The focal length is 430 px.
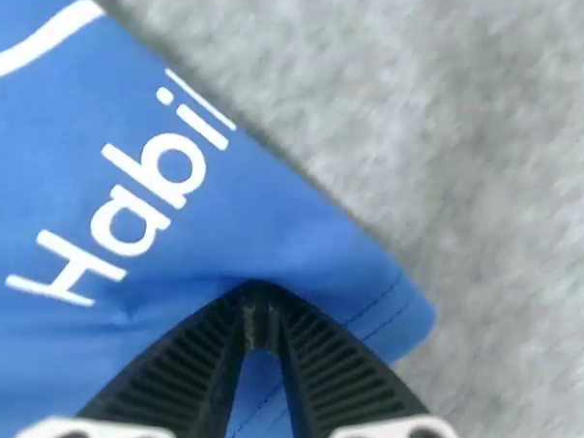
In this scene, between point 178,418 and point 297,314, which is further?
point 297,314

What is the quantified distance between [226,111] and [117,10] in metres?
0.032

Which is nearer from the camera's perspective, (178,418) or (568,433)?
(178,418)

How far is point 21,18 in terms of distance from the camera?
94 mm

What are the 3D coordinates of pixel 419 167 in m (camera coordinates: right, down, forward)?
(0.036, -0.014, 0.123)

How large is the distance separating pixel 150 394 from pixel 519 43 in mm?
127

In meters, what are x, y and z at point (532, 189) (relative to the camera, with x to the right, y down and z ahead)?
(0.073, -0.009, 0.133)

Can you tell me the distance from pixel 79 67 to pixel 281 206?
56mm

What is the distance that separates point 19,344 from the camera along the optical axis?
0.347 feet

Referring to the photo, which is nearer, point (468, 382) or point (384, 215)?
point (384, 215)

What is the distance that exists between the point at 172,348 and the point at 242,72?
0.219 feet

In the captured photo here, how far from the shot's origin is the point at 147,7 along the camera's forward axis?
0.099 meters

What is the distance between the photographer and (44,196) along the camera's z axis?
0.100 m

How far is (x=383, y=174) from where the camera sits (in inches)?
4.78

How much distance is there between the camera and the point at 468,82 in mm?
120

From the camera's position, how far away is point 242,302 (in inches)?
4.49

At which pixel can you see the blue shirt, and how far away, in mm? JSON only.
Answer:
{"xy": [277, 221], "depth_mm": 113}

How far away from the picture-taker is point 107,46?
9.9 centimetres
